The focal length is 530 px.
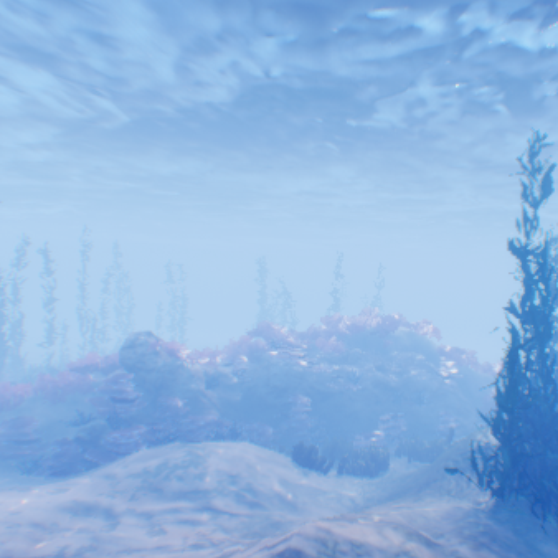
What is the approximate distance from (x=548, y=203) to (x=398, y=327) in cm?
2010

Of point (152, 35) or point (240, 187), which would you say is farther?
point (240, 187)

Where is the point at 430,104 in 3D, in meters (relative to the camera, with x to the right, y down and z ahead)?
(5.90, -6.68, 19.77)

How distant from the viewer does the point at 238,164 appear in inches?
1253

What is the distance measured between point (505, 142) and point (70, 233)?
230ft

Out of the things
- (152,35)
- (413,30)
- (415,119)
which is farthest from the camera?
(415,119)

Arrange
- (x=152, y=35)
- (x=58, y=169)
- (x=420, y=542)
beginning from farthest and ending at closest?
(x=58, y=169)
(x=152, y=35)
(x=420, y=542)

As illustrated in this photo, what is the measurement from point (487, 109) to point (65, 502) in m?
18.6

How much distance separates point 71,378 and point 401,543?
49.1 ft

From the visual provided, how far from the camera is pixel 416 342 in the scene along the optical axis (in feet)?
77.2

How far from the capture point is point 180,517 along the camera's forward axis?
33.6 ft

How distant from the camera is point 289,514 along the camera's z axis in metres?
10.7

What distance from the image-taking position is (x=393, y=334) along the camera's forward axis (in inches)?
938

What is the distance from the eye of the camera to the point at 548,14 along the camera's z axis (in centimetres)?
1283

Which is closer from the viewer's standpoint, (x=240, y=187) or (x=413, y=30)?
(x=413, y=30)

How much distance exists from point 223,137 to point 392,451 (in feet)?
55.8

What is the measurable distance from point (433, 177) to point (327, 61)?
16.2 metres

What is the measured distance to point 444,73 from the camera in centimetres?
1694

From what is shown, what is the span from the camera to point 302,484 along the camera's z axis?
12.4 metres

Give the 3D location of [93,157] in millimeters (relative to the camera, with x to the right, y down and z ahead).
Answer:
(-10404, -7008, 33089)

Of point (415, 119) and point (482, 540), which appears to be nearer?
point (482, 540)

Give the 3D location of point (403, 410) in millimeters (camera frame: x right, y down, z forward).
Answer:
(4939, 5120, 19910)

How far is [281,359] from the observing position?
1979 centimetres
